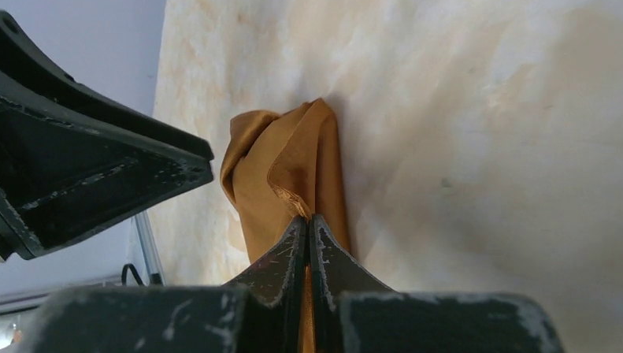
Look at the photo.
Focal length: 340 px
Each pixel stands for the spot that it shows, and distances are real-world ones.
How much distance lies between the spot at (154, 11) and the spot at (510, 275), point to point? 55 cm
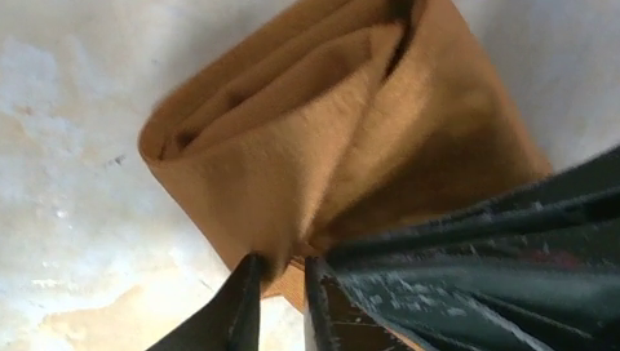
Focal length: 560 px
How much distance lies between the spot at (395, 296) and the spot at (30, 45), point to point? 10 cm
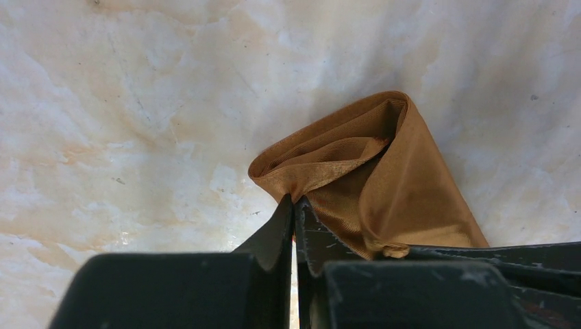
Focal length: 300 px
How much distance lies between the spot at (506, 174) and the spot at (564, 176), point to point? 4 cm
